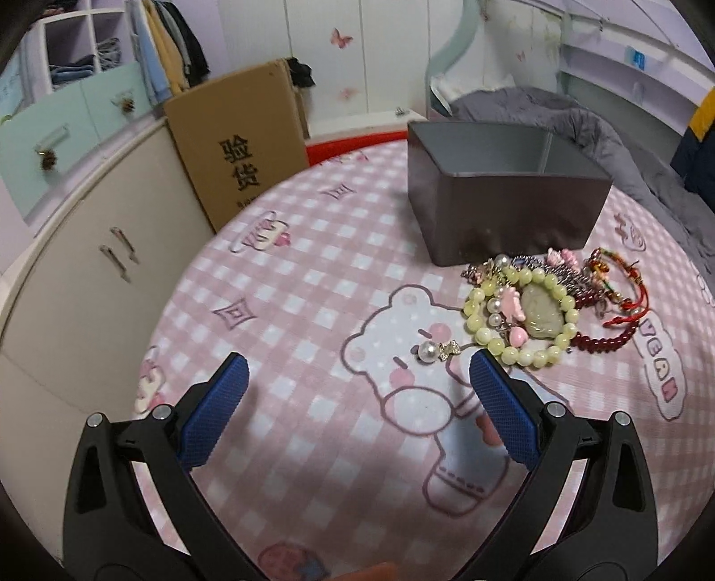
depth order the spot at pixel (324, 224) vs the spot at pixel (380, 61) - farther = the spot at pixel (380, 61)
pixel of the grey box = (504, 197)
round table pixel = (313, 250)
